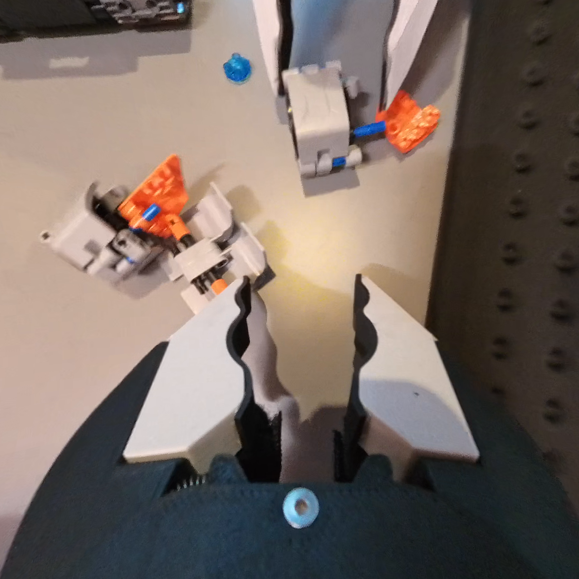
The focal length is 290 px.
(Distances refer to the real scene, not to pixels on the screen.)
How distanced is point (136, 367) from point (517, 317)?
0.150 meters

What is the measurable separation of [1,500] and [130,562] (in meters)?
0.194

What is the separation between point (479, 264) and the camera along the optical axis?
12.9cm

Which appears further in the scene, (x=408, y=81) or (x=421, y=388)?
(x=408, y=81)

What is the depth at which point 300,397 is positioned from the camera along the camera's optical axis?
0.148 m

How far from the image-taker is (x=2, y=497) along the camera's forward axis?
0.523 ft

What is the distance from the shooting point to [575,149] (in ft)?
0.427

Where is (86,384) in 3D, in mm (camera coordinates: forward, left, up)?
(164, 113, -55)

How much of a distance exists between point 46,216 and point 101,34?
0.122m

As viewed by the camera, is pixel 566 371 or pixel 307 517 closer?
pixel 307 517

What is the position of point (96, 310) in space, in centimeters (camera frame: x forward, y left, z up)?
(17.1, 11.0, -1.4)

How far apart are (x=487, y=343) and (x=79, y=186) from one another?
0.239 meters

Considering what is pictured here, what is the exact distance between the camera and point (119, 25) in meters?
0.201

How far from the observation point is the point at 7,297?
180 millimetres

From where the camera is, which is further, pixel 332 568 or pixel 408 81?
pixel 408 81

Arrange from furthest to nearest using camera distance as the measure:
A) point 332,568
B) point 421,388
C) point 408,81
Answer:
point 408,81 → point 421,388 → point 332,568

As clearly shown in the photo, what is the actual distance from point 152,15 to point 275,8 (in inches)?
3.65

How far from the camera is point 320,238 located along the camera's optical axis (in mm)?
161

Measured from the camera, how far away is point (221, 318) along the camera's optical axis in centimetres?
10.2

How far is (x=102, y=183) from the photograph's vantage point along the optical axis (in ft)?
0.605

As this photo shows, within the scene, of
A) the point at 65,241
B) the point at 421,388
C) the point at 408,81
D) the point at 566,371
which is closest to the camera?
the point at 421,388

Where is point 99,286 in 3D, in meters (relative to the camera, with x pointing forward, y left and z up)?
(0.173, 0.109, 0.000)

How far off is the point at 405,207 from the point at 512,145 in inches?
2.08
